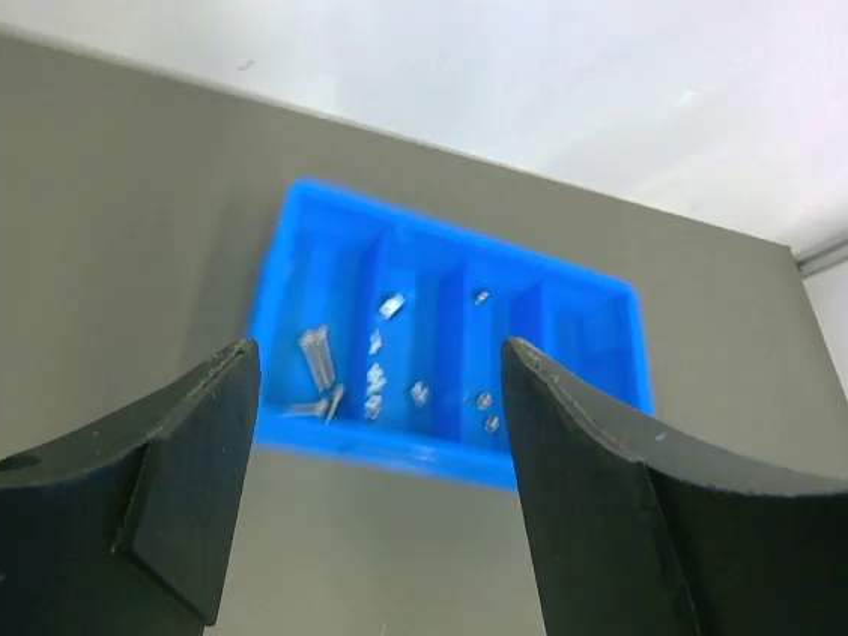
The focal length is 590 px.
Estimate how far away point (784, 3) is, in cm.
50.9
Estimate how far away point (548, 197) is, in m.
0.706
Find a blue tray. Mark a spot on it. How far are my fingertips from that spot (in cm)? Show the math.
Where the fingertips would meet: at (378, 352), depth ≈ 14.9 cm
Blue tray: at (348, 251), depth ≈ 53.4 cm
Ahead = object depth - fingertip depth = 53.4 - 14.9 = 38.5 cm
Right of the fingertips ≈ -2.5 cm
Down from the fingertips ≈ -4.1 cm
Distance = √(ahead² + right² + down²) = √(38.5² + (-2.5)² + (-4.1)²) = 38.8 cm
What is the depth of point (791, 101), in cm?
61.2
